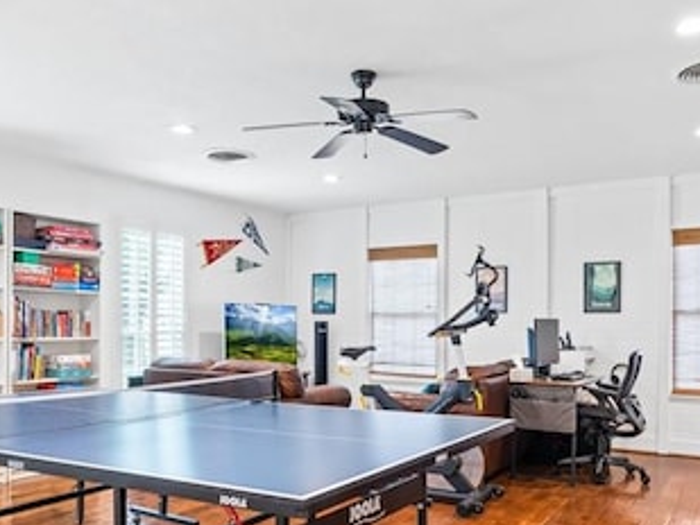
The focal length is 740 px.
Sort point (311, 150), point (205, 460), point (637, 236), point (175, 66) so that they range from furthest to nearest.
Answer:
point (637, 236) > point (311, 150) > point (175, 66) > point (205, 460)

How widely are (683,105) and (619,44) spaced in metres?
1.24

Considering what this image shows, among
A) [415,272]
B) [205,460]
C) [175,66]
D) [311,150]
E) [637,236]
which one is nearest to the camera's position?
[205,460]

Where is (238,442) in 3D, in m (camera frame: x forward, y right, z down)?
(2.76, -0.42, 0.69)

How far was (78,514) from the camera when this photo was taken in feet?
14.3

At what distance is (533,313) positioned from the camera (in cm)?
756

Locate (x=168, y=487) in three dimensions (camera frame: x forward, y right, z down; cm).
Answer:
(213, -53, 67)

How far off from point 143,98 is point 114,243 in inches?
88.9

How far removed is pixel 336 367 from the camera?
880cm

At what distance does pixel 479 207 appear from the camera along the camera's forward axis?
796 cm

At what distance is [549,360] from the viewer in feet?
19.8

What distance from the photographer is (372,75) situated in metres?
4.21

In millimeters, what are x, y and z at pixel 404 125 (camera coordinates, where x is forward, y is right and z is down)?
(5159, 369, -919)

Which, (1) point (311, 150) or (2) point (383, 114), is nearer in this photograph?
(2) point (383, 114)

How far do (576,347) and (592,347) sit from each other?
6.4 inches

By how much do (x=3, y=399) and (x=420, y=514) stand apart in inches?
93.3

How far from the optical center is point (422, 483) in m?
3.12

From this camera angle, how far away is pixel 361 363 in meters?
8.45

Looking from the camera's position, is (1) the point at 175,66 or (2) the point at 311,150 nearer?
(1) the point at 175,66

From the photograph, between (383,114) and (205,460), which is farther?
(383,114)

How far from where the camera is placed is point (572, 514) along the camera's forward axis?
15.2ft

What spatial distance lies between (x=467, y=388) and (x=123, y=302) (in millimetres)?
3580

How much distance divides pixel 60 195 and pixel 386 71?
353 cm
